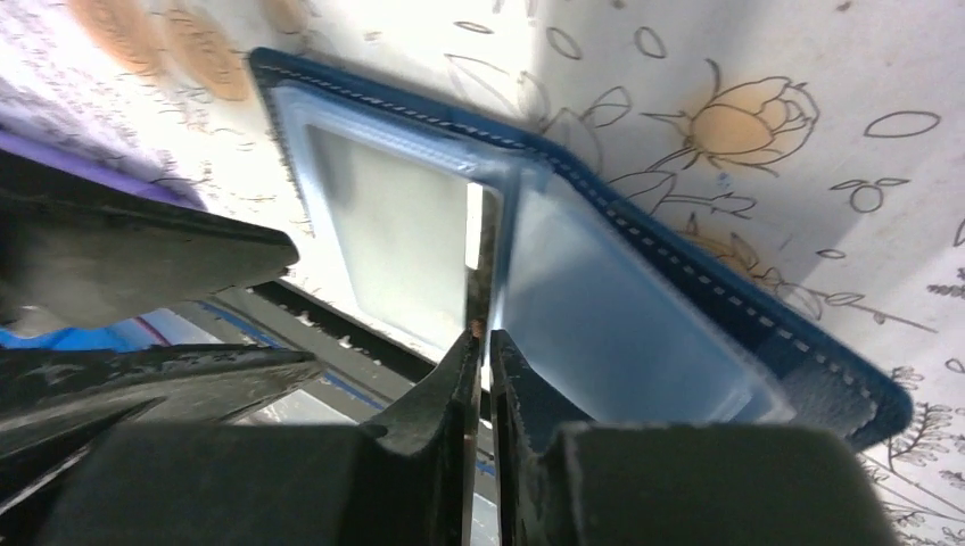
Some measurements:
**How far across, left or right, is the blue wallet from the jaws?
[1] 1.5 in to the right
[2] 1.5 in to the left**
1

